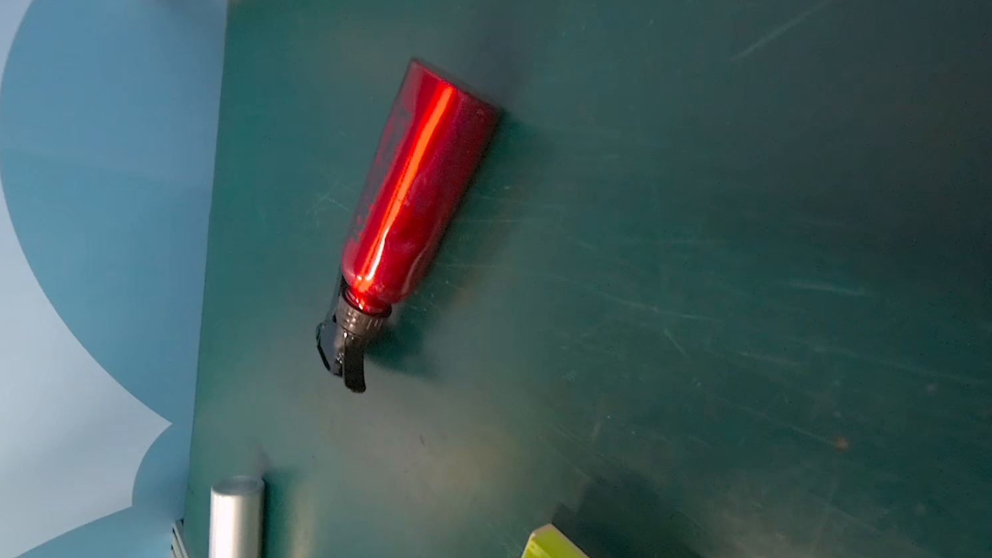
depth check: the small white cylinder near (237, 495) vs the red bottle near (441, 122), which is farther the small white cylinder
